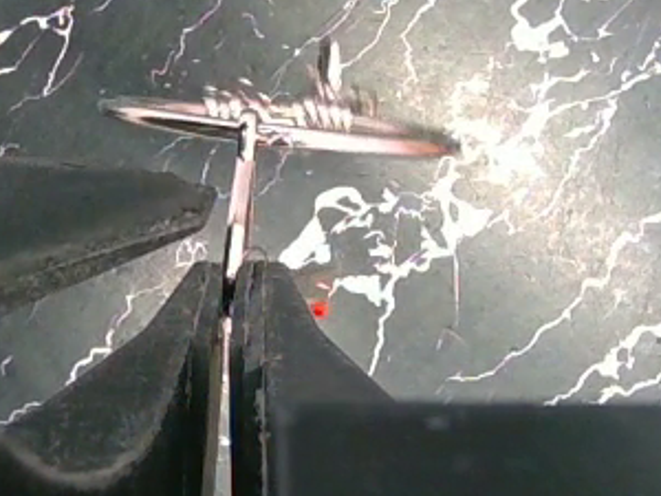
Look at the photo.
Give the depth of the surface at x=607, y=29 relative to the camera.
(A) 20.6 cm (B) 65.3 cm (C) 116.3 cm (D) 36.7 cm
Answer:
D
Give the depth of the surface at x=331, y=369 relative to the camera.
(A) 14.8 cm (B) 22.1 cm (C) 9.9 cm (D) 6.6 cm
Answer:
C
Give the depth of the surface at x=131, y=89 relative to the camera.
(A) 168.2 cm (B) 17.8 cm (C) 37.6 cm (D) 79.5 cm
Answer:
C
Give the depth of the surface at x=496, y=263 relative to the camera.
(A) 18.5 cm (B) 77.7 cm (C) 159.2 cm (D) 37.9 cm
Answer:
D
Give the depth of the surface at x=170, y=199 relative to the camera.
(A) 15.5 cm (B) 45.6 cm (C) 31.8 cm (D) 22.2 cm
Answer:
A
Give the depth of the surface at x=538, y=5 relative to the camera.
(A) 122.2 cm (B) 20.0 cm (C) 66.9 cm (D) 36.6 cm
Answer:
D
